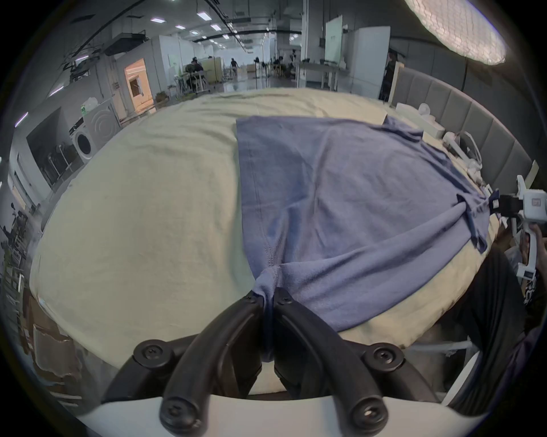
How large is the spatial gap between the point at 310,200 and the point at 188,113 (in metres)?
0.590

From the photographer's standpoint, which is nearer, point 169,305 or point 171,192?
point 169,305

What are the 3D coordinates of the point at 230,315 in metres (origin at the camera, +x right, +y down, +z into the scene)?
(-0.022, 0.048, 0.071)

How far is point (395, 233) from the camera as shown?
0.156 meters

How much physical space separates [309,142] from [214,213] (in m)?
0.213

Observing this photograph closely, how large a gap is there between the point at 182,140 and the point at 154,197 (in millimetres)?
184

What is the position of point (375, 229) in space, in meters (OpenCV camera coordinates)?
(0.115, 0.012, 0.160)

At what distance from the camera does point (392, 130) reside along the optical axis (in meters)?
0.357

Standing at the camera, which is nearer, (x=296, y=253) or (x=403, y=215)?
(x=296, y=253)

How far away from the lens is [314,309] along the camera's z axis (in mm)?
112

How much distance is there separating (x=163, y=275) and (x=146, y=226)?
3.16 inches

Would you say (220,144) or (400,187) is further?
(220,144)

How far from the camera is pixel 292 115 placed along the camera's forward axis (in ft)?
1.217

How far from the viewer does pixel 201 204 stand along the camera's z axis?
7.32 inches

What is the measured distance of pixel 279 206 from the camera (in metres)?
0.177

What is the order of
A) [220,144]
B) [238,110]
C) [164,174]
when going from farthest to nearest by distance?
[238,110] → [220,144] → [164,174]

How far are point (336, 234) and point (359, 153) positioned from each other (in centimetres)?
20.1

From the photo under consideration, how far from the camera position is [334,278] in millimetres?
124

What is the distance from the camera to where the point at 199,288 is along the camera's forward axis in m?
0.127

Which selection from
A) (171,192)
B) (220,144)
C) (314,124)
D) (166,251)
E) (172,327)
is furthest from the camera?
(314,124)

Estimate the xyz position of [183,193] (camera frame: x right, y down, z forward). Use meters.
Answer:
(-0.124, -0.036, 0.199)

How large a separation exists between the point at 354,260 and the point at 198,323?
14.8cm

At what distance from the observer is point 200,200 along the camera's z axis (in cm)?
19.0
